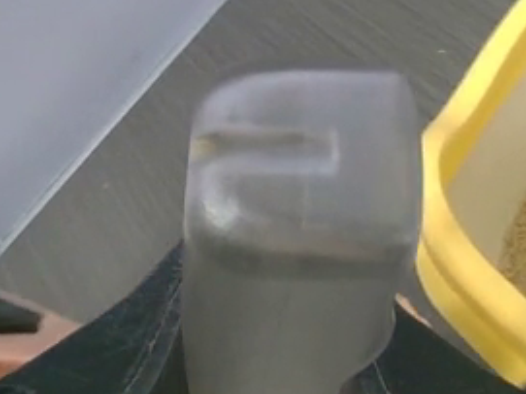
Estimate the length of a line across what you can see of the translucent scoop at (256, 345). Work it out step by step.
Actual span: about 2.5 cm
Opposite edges: (186, 344), (382, 348)
Span in pixels = sqrt((382 - 186)^2 + (348 - 344)^2) = 196 px
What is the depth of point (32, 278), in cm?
68.6
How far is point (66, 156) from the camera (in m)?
0.735
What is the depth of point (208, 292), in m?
0.091
